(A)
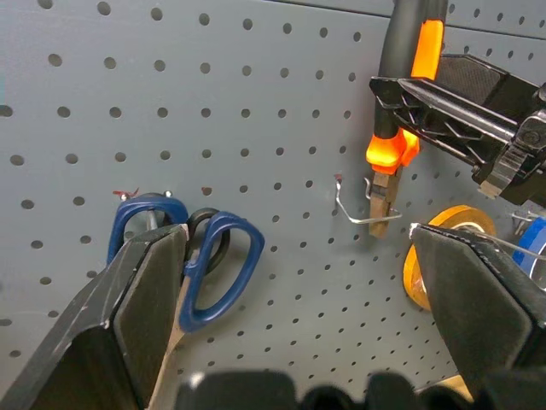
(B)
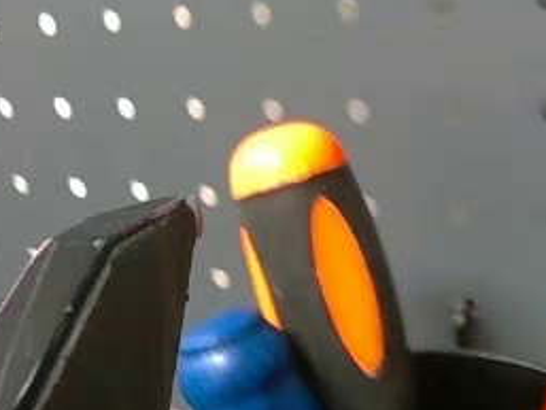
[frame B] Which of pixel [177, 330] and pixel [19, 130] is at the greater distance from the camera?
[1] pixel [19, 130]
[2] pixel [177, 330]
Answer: 1
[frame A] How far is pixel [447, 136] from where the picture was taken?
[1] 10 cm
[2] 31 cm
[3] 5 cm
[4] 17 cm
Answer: 4
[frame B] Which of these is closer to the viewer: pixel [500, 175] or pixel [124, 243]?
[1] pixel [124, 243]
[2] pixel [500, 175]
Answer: 1
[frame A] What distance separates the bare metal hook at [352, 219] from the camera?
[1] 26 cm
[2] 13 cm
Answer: 1
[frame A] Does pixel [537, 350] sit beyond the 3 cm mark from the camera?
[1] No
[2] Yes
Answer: 2
